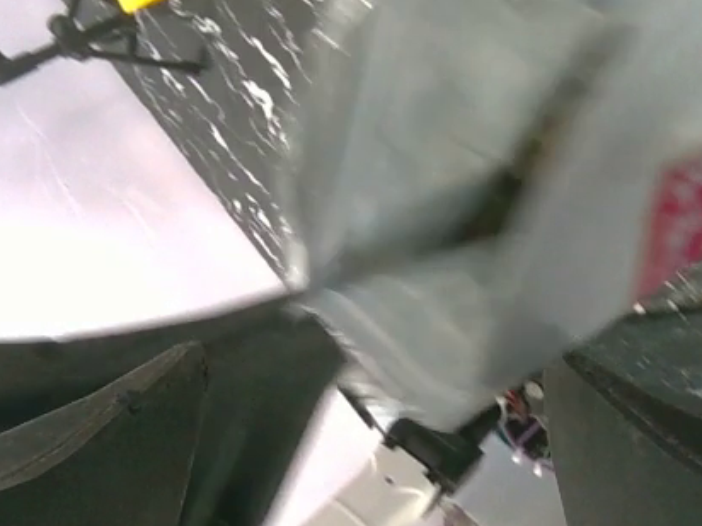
[INFO] spatial distance the point at column 256, row 407 to the point at column 166, row 36 (centimeters): 63
[INFO] camera range to the point at column 520, row 433 (centimeters): 69
[INFO] closest to lens, the point at column 675, row 496 or the point at column 256, row 407: point at column 675, row 496
[INFO] the point at column 230, row 513 z distance from camera (centimeters): 18
[INFO] 3D dist the point at column 217, row 484 to the point at column 520, row 433 (centimeters): 57
